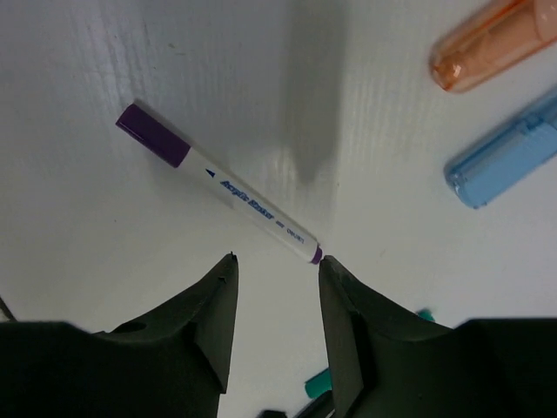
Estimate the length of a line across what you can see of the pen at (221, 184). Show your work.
True size ≈ 1.2 cm
Edge pixels: (216, 193), (230, 173)
Size in the image = √((230 − 216)² + (193 − 173)²) = 24 px
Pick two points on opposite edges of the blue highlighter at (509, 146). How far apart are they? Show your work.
True size ≈ 2.6 cm
Edge pixels: (497, 129), (528, 173)
Size in the image = √((528 − 497)² + (173 − 129)²) = 54 px
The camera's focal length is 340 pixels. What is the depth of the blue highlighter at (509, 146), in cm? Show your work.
Depth = focal length × true size ÷ size in the image = 340 × 2.6 ÷ 54 = 16.4 cm
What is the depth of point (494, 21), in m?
0.127
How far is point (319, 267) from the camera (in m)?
0.142
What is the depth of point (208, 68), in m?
0.137
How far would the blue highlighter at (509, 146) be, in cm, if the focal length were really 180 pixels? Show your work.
Depth = focal length × true size ÷ size in the image = 180 × 2.6 ÷ 54 = 8.7 cm
